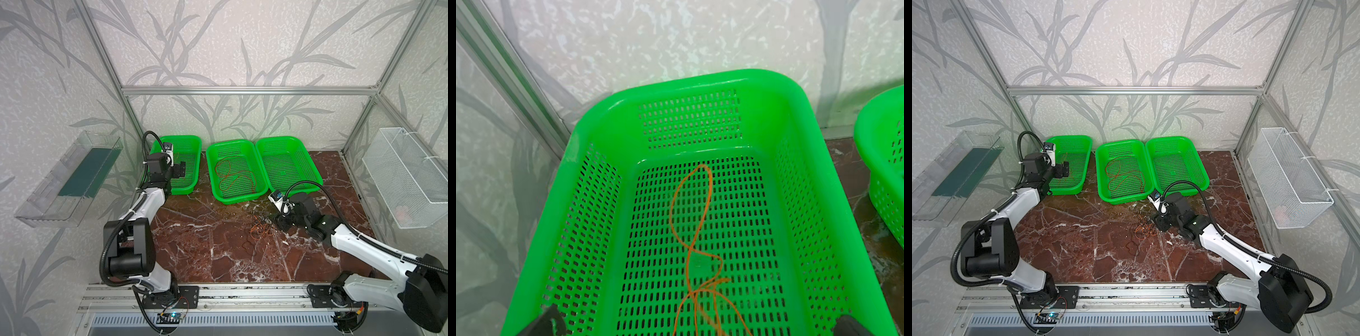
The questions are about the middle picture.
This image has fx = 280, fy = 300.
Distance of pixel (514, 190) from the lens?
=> Approximately 0.375 meters
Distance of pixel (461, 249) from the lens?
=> Approximately 0.303 meters
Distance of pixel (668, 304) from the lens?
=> Approximately 0.291 meters
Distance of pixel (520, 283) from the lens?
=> Approximately 0.237 meters
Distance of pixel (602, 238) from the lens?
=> Approximately 0.329 meters
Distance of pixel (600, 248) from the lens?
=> Approximately 0.322 meters
